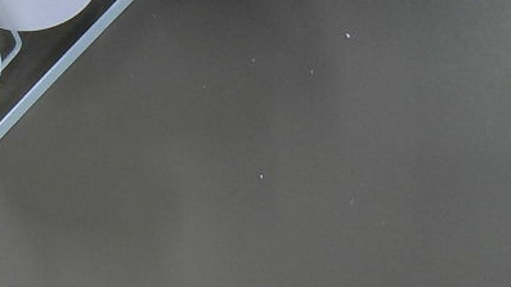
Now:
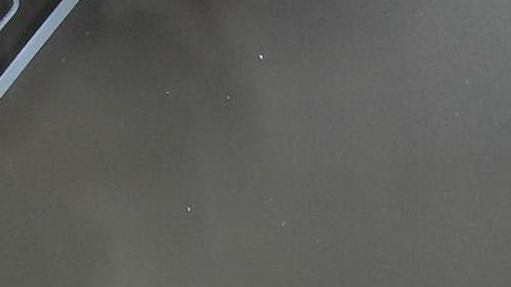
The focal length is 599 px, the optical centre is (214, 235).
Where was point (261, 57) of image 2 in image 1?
[348, 36]
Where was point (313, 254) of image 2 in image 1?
[377, 234]
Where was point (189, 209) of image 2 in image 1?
[262, 176]
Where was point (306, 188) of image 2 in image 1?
[378, 169]
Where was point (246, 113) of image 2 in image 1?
[327, 89]
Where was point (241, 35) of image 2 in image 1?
[330, 12]
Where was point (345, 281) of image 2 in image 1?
[405, 263]
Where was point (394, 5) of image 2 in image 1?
[483, 1]
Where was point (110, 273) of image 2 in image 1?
[178, 229]
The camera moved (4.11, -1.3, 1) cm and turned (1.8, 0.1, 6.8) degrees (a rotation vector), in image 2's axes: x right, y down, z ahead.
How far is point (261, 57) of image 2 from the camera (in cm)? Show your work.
Match in image 1: (348, 36)
Lens distortion: small
With the camera's turn undone = (348, 36) rotated by (-1.8, -0.1, -6.8) degrees = (322, 43)
Shift in x = 322 − 261 = 61 px
Pixels from centre = 322 − 214 = 108 px
Depth = (focal length × move right − pixels from centre × move ahead) ÷ shift = (599 × 4.11 − 108 × 1) ÷ 61 = (2461.89 − 108) ÷ 61 = 2353.89 ÷ 61 = 38.6 cm
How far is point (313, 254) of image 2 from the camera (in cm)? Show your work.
Match in image 1: (377, 234)
Lens distortion: small
With the camera's turn undone = (377, 234) rotated by (-1.8, -0.1, -6.8) degrees = (376, 234)
Shift in x = 376 − 313 = 63 px
Pixels from centre = 376 − 214 = 162 px
Depth = (focal length × move right − pixels from centre × move ahead) ÷ shift = (599 × 4.11 − 162 × 1) ÷ 63 = (2461.89 − 162) ÷ 63 = 2299.89 ÷ 63 = 36.5 cm
